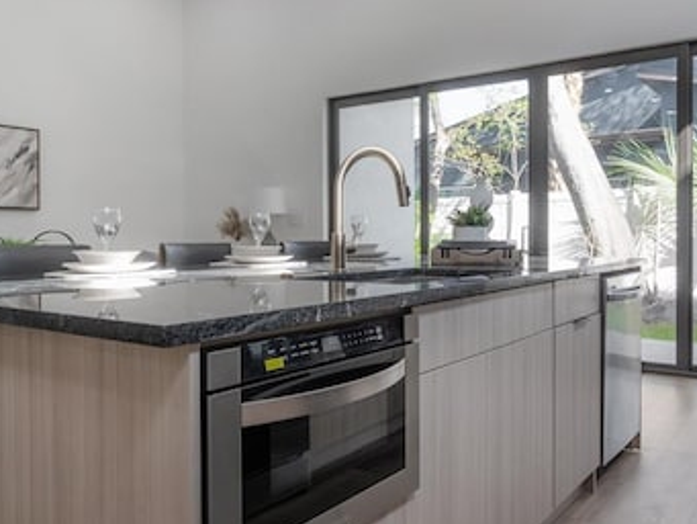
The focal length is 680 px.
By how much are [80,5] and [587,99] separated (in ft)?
14.8

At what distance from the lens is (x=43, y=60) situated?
19.2 feet

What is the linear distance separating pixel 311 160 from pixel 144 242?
75.1 inches

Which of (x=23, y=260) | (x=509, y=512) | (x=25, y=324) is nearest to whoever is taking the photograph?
(x=25, y=324)

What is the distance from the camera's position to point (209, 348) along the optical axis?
92 centimetres

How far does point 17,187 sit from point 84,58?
139 cm

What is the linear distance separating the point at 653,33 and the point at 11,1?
4989mm

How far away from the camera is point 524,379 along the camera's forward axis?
1.86 m

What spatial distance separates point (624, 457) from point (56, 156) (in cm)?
515

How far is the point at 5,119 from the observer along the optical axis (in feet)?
18.3

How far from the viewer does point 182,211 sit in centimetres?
708

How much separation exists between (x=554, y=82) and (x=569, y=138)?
16.3 inches

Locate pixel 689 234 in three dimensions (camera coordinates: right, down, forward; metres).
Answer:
(2.19, -0.18, 4.37)

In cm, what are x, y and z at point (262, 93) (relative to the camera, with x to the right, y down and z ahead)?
(-82, -162, 646)

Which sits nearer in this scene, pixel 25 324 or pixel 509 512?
pixel 25 324

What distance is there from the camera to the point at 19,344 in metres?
1.12

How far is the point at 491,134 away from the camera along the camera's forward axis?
207 inches

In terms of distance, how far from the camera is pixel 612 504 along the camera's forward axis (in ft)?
7.76

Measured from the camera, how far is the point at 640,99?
4.54 meters

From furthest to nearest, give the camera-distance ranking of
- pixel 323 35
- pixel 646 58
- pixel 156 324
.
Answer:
pixel 323 35
pixel 646 58
pixel 156 324

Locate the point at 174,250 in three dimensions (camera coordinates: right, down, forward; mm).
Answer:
(-851, -57, 3314)

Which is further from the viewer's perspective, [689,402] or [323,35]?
[323,35]

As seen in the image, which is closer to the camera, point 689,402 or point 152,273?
point 152,273
